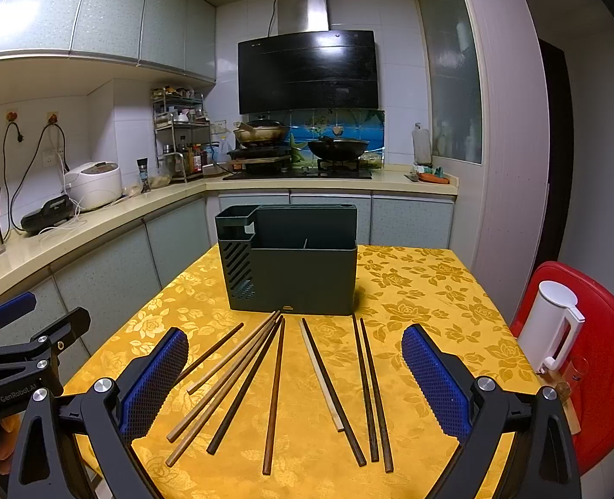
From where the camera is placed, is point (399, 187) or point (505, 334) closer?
point (505, 334)

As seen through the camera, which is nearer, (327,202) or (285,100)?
(327,202)

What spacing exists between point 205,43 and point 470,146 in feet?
5.563

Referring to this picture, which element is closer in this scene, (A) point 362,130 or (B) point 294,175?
(B) point 294,175

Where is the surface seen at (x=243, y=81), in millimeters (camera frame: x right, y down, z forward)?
(-382, -1049, 1376)

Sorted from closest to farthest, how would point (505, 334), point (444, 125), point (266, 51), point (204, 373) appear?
1. point (204, 373)
2. point (505, 334)
3. point (444, 125)
4. point (266, 51)

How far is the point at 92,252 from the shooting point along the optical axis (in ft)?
2.010

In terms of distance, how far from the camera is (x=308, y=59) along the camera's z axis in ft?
4.156

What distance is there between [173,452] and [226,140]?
178.2 cm

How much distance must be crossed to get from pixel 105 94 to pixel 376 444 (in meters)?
1.655

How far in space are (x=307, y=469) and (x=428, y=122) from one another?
1.735 metres

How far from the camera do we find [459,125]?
95.1 cm

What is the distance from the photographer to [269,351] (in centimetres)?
34.1

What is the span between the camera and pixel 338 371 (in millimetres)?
306

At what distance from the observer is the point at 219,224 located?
14.89 inches

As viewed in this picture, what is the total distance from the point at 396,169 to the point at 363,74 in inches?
24.06

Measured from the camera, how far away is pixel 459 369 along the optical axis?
74 millimetres

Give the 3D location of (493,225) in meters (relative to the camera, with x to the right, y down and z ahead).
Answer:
(0.672, -0.090, 0.779)

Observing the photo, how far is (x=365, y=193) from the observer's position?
1.109 meters

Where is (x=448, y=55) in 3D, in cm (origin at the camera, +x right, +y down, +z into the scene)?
(68.9, -93.1, 88.3)

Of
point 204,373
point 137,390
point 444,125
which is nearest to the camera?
point 137,390

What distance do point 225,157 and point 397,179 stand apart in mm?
1088

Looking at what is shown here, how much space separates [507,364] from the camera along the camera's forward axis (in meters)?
0.269
